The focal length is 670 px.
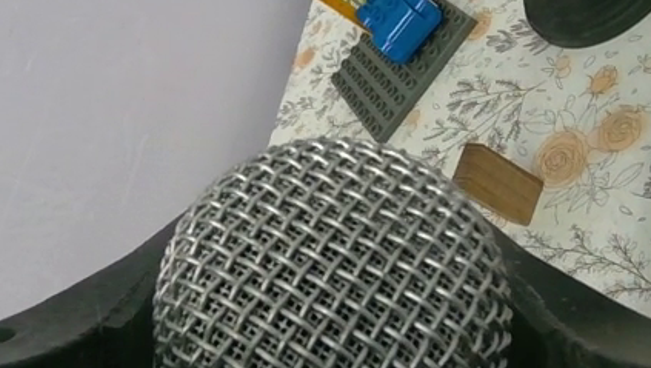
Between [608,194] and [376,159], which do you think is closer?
[376,159]

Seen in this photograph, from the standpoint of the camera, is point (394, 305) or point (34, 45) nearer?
point (394, 305)

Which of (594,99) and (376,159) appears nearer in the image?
(376,159)

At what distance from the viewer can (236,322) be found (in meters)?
0.083

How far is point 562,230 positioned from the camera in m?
0.388

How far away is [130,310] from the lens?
87 mm

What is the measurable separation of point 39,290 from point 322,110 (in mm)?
314

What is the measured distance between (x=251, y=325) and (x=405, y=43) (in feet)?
1.563

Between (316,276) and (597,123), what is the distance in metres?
0.355

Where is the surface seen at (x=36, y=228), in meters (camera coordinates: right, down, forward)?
(-0.269, 0.041, 0.627)

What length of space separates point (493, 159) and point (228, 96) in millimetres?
444

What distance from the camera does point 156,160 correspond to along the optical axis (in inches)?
27.81

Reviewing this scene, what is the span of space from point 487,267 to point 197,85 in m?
0.687

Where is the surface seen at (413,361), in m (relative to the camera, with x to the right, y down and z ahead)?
(0.011, 0.021, 0.082)

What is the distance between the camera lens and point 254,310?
0.274 ft

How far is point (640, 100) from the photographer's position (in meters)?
0.377

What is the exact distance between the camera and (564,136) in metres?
0.411

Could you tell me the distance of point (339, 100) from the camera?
0.646 m

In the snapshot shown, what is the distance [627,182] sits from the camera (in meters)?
0.365

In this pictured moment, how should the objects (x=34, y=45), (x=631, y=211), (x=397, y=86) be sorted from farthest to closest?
1. (x=34, y=45)
2. (x=397, y=86)
3. (x=631, y=211)

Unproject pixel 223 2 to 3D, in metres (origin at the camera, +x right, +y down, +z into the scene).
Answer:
(-0.120, -0.216, 0.779)

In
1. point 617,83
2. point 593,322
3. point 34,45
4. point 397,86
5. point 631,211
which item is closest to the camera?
point 593,322

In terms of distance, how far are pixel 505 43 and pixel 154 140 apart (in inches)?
15.30
